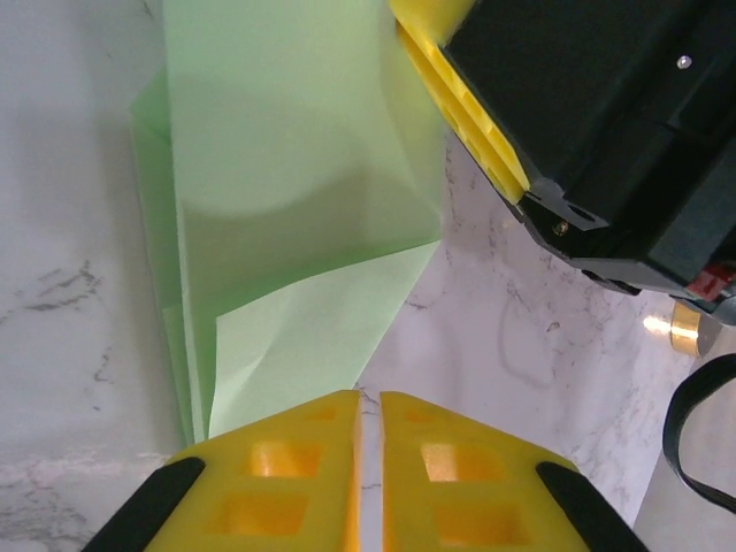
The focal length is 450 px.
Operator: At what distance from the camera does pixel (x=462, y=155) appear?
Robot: Roughly 0.159 metres
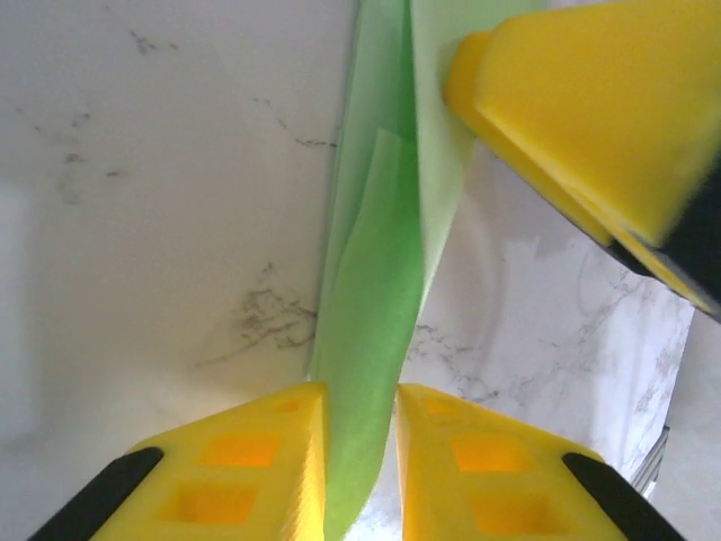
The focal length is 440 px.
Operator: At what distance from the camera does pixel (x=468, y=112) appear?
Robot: Roughly 0.097 metres
